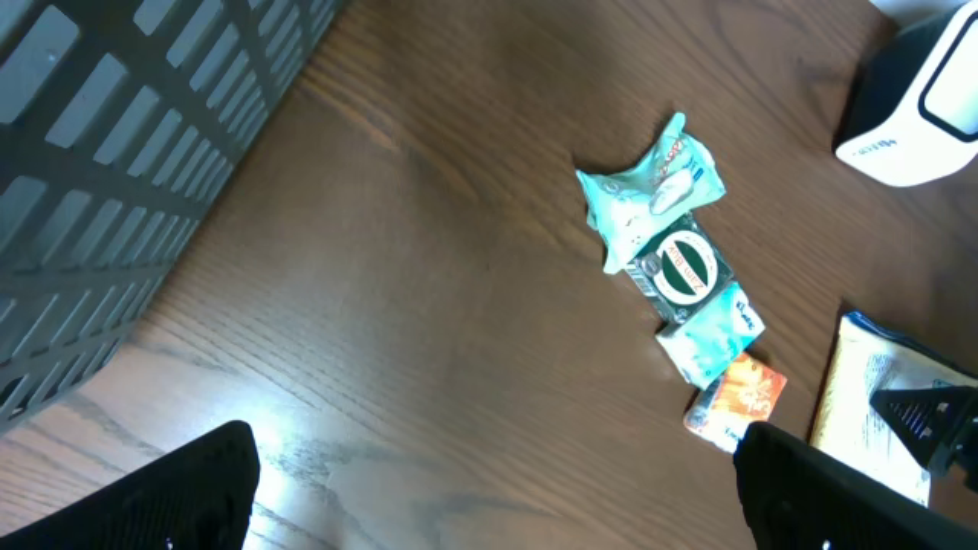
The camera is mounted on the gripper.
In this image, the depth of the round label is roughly 37.6 centimetres.
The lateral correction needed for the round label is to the right.
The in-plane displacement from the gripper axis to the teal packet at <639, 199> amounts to 10.5 centimetres right and 3.5 centimetres down.
